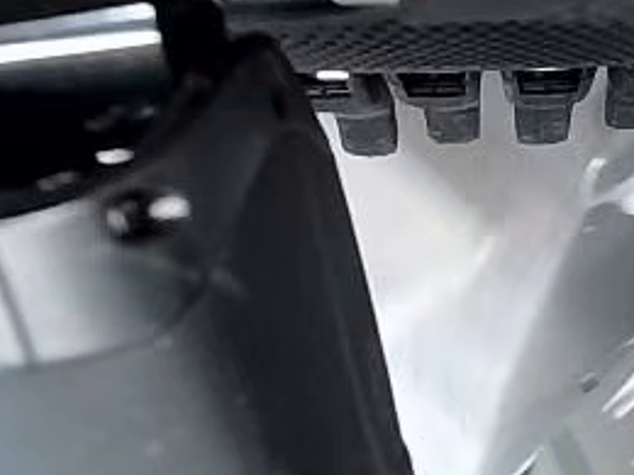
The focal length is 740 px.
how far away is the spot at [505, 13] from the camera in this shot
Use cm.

The camera is 7.0 cm from the spot at [505, 13].

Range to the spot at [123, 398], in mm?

The camera is 51 mm from the spot at [123, 398].

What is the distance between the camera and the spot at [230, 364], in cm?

5.4 cm.

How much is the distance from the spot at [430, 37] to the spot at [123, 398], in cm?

approx 5.2 cm

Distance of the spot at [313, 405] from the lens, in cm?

Approximately 6.1 cm.

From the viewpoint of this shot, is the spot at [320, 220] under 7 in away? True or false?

true

